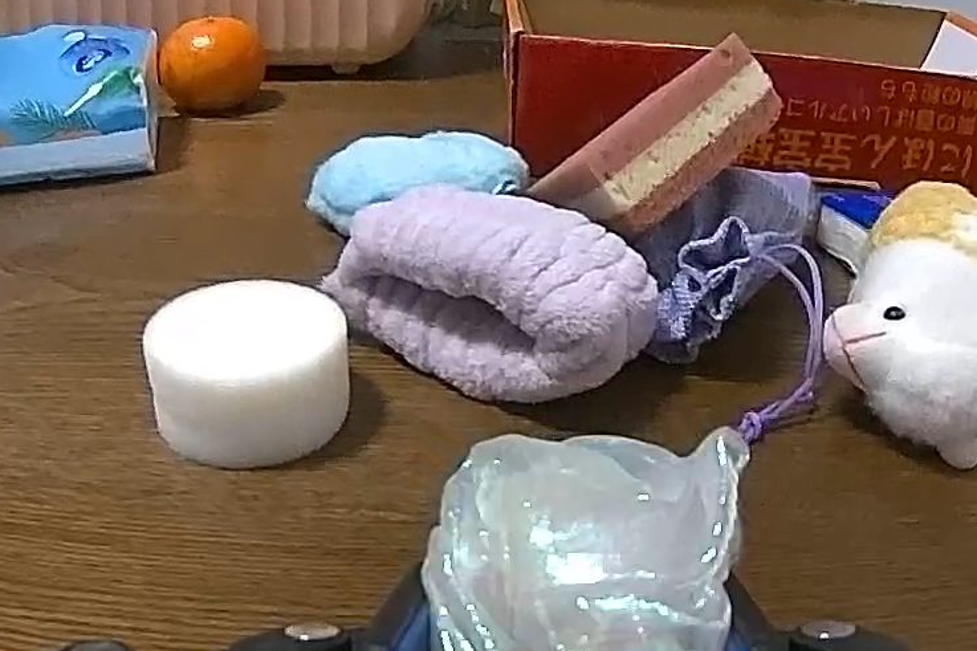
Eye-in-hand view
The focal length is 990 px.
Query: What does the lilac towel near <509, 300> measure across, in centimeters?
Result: 6.3cm
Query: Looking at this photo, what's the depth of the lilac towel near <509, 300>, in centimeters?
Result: 27.8cm
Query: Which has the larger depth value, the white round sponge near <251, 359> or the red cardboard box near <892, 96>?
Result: The red cardboard box
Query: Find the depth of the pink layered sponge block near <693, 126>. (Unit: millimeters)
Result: 314mm
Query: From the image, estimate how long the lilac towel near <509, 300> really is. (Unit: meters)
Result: 0.097m
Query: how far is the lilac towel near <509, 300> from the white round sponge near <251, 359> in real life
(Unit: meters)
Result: 0.074m
